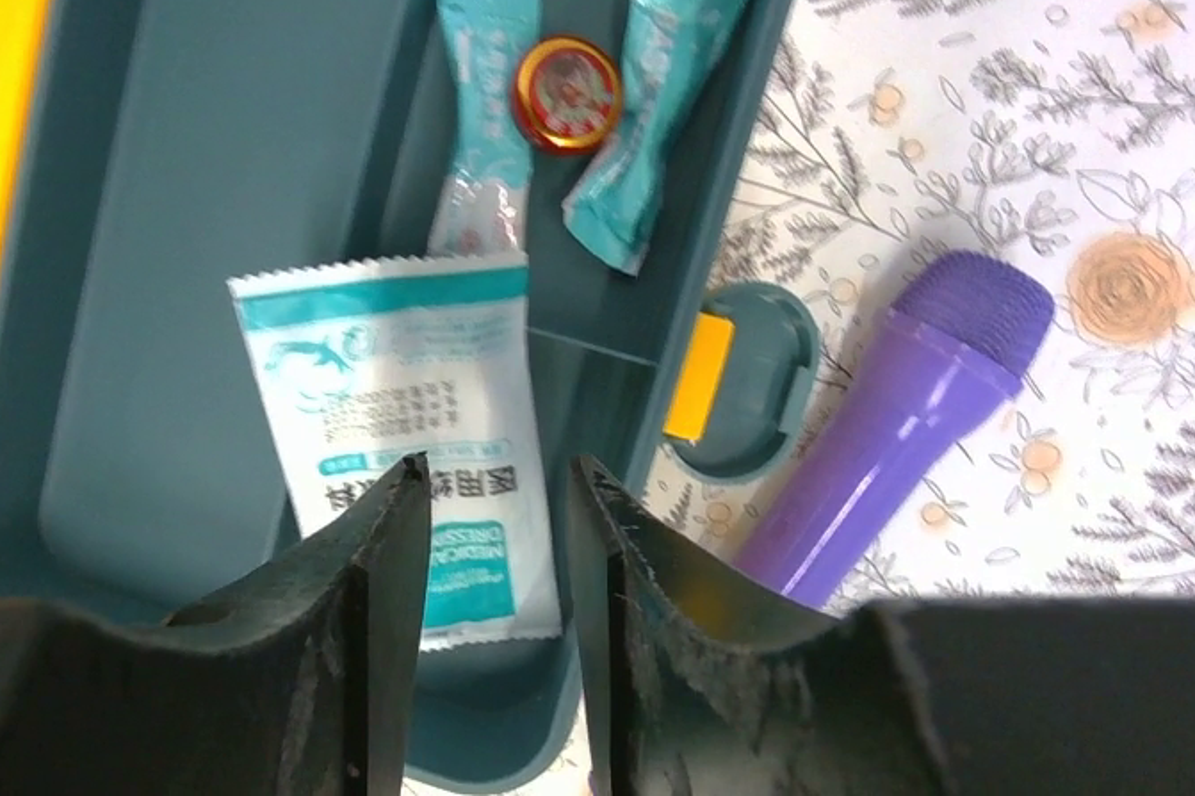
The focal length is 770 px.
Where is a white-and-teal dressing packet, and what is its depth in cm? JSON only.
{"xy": [389, 414], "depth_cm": 17.7}
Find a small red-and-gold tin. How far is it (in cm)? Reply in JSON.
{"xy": [570, 93], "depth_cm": 17.4}
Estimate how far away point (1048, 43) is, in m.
0.265
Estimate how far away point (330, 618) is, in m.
0.074
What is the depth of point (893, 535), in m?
0.287
